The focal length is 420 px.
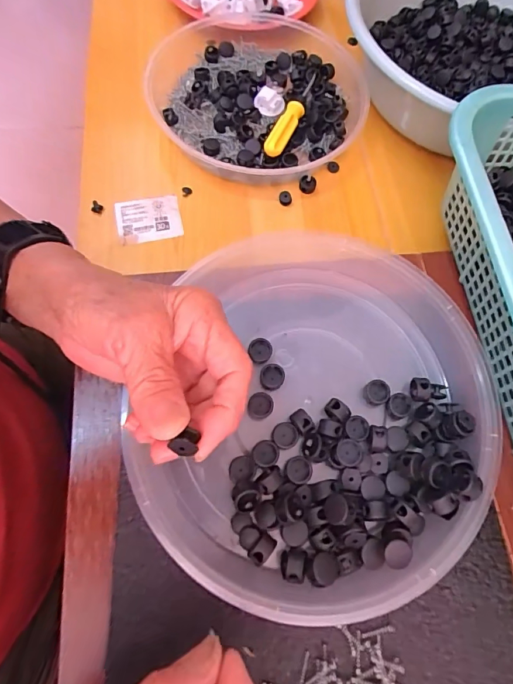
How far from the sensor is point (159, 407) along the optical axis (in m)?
0.202

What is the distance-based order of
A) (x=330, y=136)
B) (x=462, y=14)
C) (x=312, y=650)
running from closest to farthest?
(x=312, y=650) → (x=330, y=136) → (x=462, y=14)

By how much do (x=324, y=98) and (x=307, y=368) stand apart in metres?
0.311

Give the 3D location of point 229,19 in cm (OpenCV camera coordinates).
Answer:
(-3.1, -37.7, 45.1)

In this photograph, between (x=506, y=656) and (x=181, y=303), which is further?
(x=506, y=656)

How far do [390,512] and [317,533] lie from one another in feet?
0.151

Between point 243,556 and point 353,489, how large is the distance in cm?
7.9

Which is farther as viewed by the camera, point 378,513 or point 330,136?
point 330,136

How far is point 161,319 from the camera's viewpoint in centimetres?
21.1

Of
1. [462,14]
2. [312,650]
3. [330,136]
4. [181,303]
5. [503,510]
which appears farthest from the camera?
[462,14]

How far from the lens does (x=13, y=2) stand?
50.93 inches

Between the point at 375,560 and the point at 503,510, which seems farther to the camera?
the point at 503,510

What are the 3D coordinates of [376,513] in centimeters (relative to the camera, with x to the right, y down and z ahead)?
(7.6, 10.4, 26.6)

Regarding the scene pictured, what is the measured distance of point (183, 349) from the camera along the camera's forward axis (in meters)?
0.224

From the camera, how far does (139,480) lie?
256 millimetres

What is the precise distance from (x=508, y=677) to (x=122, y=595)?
23.5 centimetres

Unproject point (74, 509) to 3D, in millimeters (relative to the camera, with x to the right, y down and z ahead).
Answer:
(-115, 105, 292)

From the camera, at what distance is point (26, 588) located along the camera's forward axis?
362mm

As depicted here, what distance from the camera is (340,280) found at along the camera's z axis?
0.320m

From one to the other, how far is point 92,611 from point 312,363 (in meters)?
0.201

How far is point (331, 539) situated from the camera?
0.262 m

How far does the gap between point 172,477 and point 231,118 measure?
1.150 feet

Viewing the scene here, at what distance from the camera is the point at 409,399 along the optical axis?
0.977 ft
